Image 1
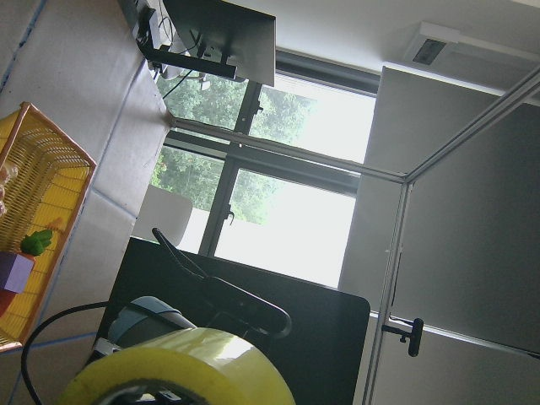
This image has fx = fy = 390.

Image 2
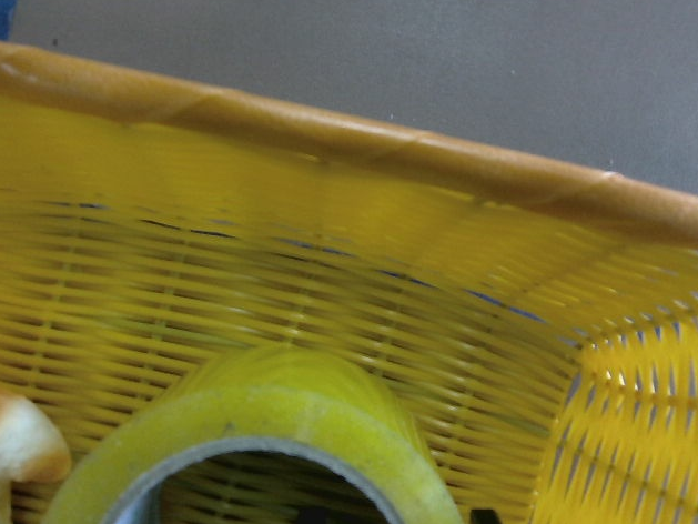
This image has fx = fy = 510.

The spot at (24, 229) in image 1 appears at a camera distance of 0.76 meters.
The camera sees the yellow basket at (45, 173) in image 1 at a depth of 0.79 meters.
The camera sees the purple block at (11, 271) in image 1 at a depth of 0.65 meters.
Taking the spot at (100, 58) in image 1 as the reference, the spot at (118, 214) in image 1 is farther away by 0.34 meters.
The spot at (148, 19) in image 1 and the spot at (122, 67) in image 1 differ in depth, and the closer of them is the spot at (122, 67) in image 1.
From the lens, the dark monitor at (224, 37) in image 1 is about 1.20 meters away.
